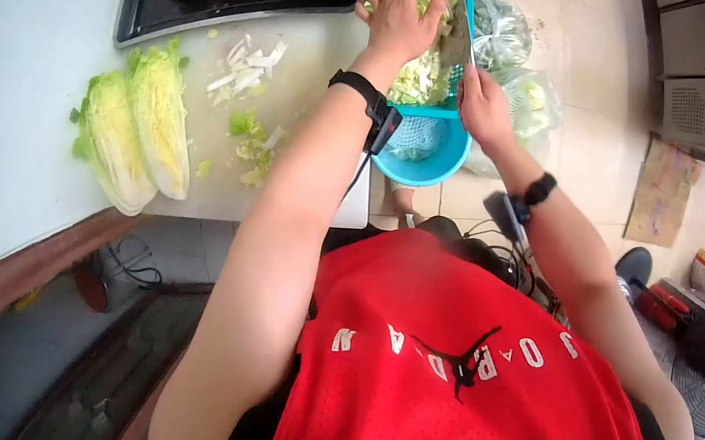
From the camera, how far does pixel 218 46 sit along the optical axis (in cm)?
50.6

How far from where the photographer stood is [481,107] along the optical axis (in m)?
0.371

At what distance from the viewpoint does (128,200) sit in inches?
21.39

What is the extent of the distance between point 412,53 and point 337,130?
157 millimetres

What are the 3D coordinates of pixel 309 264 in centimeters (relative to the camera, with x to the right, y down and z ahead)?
(-3.9, 4.1, 28.5)

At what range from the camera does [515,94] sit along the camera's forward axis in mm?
978

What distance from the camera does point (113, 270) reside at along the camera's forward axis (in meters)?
1.801

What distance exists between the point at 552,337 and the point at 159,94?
26.87 inches

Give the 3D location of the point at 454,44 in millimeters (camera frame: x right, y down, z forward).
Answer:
(156, -277, 420)

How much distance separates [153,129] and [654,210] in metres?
2.296

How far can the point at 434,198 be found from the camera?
142.0 cm

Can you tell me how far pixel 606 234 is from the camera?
1.404 m

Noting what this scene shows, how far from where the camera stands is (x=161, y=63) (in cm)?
46.2

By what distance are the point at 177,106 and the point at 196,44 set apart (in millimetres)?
133

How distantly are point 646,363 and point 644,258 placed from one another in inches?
76.46

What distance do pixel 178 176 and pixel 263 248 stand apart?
0.382m

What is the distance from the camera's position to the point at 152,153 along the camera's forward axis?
0.503 metres

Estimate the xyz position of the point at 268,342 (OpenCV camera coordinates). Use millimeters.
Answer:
(-63, 89, 211)
